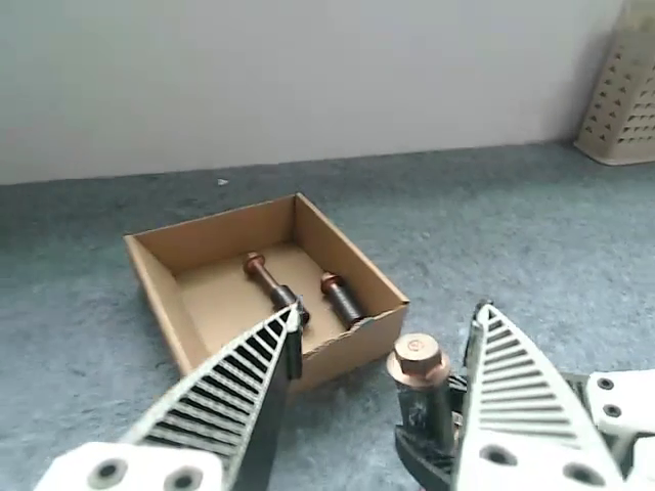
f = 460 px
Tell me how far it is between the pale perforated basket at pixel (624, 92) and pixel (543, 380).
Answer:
60.5 centimetres.
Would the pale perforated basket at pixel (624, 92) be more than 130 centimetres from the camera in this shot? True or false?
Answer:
False.
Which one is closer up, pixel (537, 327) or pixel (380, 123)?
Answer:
Pixel (537, 327).
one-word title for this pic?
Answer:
Bolts
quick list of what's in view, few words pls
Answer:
cardboard box, copper-headed bolts, gripper jaws, basket, carpet, wall
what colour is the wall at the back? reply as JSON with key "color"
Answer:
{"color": "white"}
